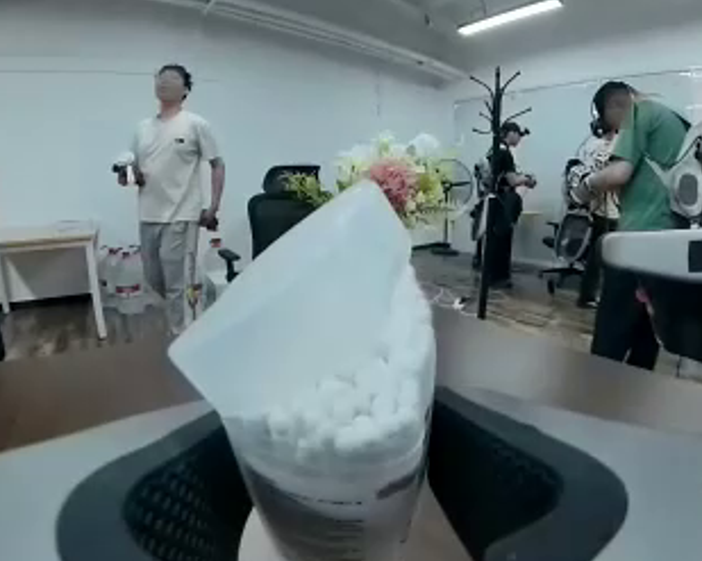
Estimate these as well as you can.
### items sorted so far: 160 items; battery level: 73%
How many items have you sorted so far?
160 items

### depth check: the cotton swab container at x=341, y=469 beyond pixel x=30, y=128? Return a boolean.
False

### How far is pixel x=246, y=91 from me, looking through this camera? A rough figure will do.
303 centimetres.

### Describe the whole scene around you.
A container packed with small white tips is close in front of me, between my dark gripper fingers, on a brown tabletop. Behind it are flowers, a black office chair and a black coat stand in a white-walled room. A person in a light T-shirt stands on the left, and other people, one in a green shirt, are on the right.

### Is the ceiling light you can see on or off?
The ceiling light is on.

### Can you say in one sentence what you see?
A clear container of white, cotton-tipped items stands between two dark gripper fingers, with several people and a vase-like display of flowers in the room behind it.

